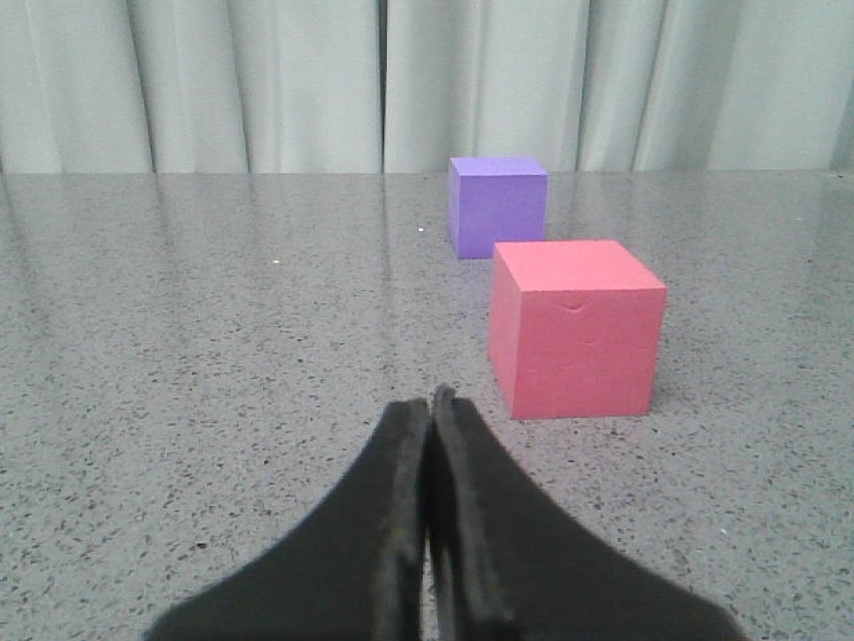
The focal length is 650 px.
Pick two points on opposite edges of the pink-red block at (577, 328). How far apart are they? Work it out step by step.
Actual span ≈ 8.2 cm
Opposite edges: (577, 241), (577, 415)
Span in pixels = 415 - 241 = 174 px
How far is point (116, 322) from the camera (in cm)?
36.8
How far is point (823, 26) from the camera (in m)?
0.686
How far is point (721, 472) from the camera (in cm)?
25.0
